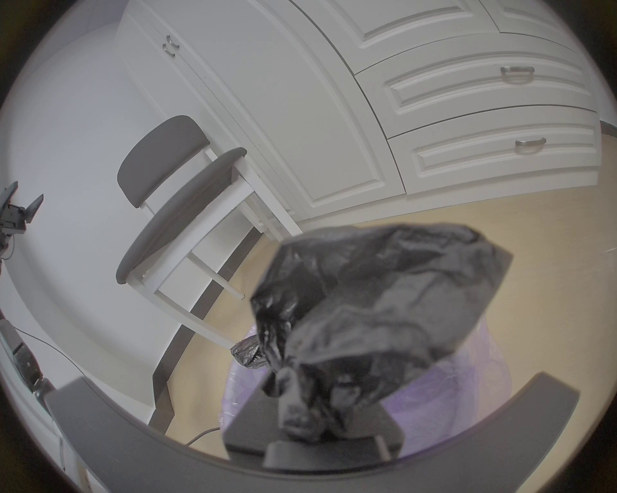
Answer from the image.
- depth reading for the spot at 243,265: 104.9 cm
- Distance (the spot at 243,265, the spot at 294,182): 68.1 cm
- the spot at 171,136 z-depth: 43.9 cm
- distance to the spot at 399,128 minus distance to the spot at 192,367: -23.4 cm
